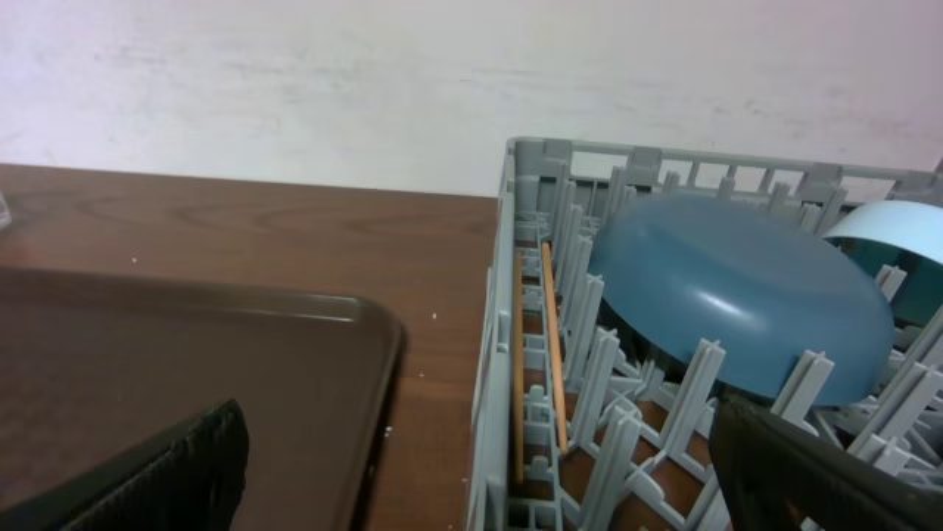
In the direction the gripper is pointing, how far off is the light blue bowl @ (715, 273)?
17.9 centimeters.

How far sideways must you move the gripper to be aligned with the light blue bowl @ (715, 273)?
14.3 centimeters to the right.

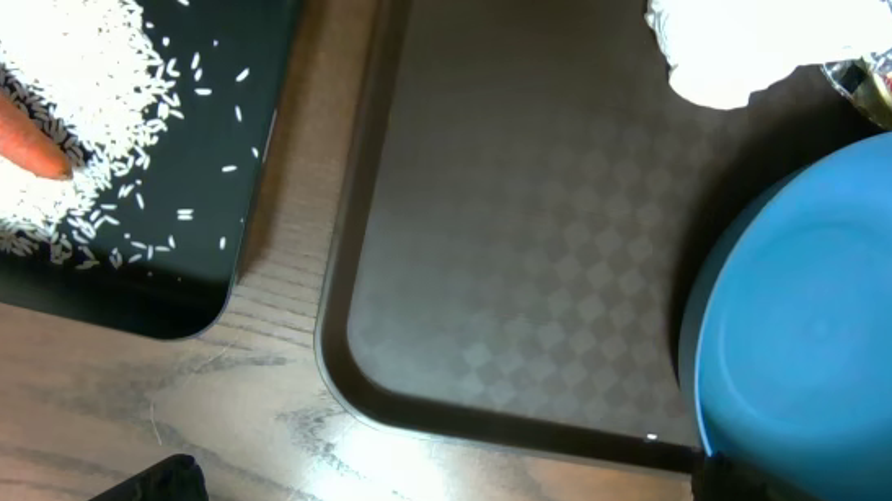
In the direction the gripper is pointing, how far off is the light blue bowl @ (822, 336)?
18.5 centimeters.

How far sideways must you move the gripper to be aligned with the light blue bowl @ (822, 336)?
21.2 centimeters to the right.

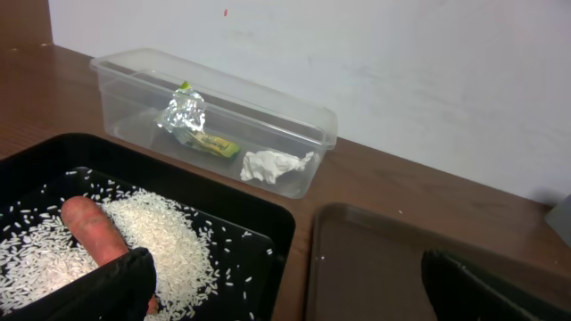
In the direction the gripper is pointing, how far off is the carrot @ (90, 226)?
12.5 centimeters.

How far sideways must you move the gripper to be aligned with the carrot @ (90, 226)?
16.8 centimeters to the left.

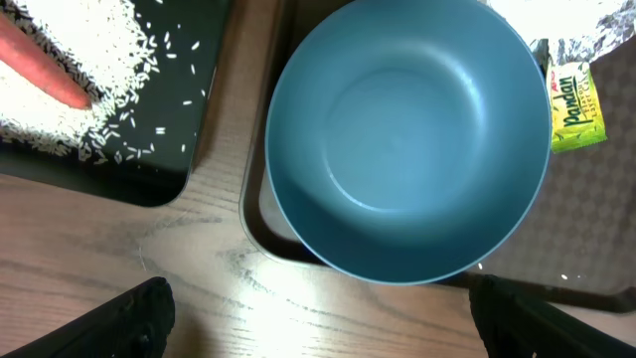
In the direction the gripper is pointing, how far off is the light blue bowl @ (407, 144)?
18.5 centimeters.

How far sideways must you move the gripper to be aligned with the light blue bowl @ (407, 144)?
7.4 centimeters to the right.

